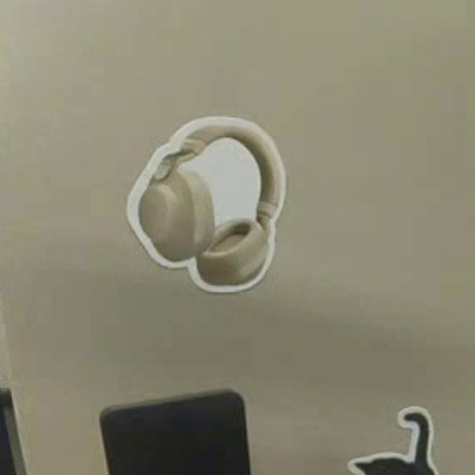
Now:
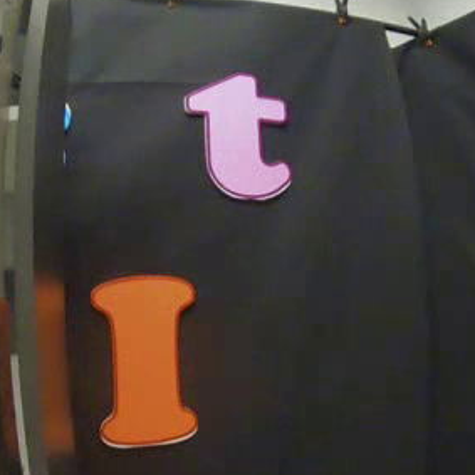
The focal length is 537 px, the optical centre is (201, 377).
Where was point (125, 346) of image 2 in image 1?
hidden
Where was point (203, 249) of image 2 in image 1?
out of view
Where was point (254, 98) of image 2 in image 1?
out of view
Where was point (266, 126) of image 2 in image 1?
out of view
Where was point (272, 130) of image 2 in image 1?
out of view
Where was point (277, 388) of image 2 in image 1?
out of view
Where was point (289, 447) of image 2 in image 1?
out of view
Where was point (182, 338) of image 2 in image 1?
out of view
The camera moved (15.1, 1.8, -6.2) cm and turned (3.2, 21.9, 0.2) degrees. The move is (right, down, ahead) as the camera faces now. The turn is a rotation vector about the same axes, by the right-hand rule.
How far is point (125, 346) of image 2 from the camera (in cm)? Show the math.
Match in image 1: hidden, so can't triangulate
Depth ≈ 57.0 cm
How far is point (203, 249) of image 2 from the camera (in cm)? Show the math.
Match in image 1: out of view, so can't triangulate
Depth ≈ 59.2 cm
